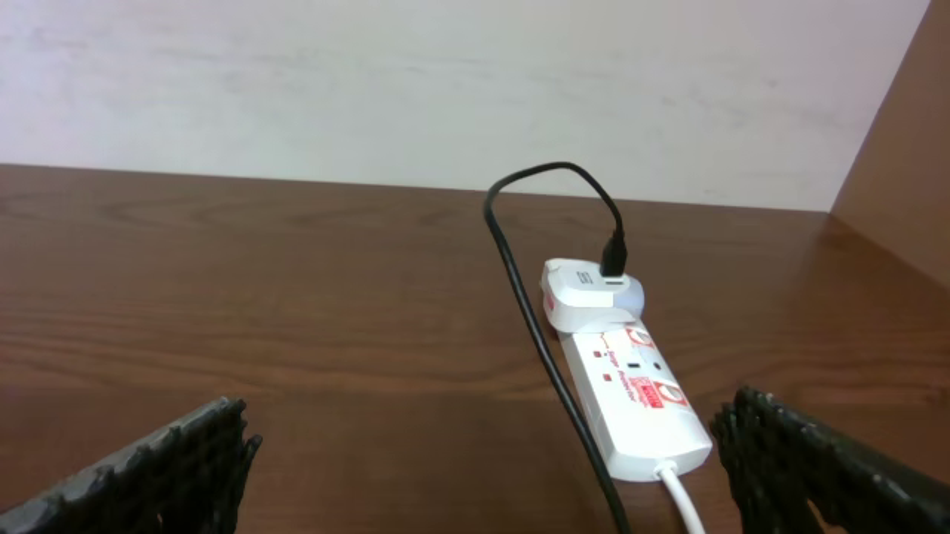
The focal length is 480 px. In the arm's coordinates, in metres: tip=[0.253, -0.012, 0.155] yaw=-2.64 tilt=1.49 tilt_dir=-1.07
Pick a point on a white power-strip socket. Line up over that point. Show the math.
White power-strip socket: at (639, 393)
Spot straight below the gripper: below the image
Gap right in the image ≈ 0.113 m
Gap up in the image ≈ 0.157 m
Image right, in the arm's axes = (cos(yaw), sin(yaw)) = (cos(-2.64), sin(-2.64)) = (-0.877, -0.481)
Image up, in the arm's axes = (-sin(yaw), cos(yaw)) = (0.481, -0.877)
Move = gap right × image right + gap up × image up = 0.113 × (-0.877, -0.481) + 0.157 × (0.481, -0.877) = (-0.024, -0.192) m
Goal = tip + move = (0.253, -0.012) + (-0.024, -0.192) = (0.229, -0.204) m
Distance to move = √((-0.024)² + (-0.192)²) = 0.193 m
Lined up before moving (within 0.02 m)? 0.193 ≥ 0.02, so no
